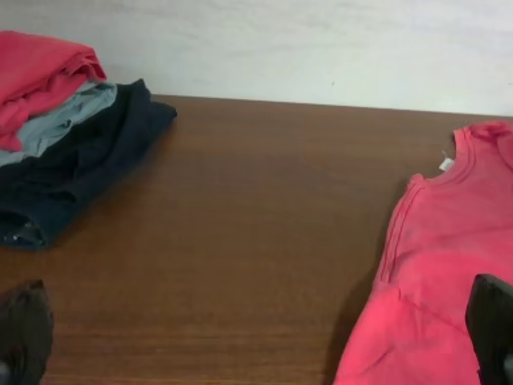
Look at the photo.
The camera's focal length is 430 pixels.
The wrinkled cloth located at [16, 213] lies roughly 31.0 cm from the fingertips.
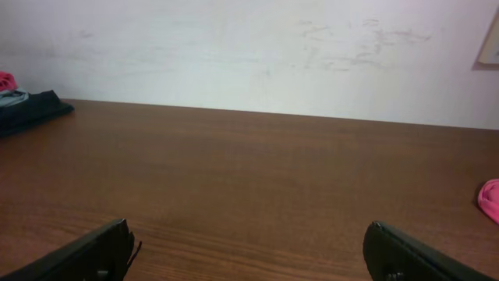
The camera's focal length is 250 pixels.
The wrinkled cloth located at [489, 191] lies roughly 43.5 cm from the fingertips.
